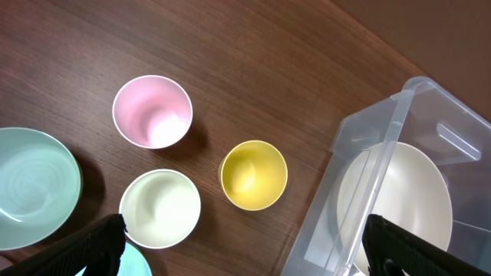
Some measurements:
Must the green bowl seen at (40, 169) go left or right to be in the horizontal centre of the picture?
Right

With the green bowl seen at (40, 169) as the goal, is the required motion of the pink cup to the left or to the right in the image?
Left

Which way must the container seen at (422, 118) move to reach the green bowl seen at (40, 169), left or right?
Left

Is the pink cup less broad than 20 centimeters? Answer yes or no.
Yes

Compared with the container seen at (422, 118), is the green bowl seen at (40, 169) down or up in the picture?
Down

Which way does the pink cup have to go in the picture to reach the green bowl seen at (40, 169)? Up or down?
Down

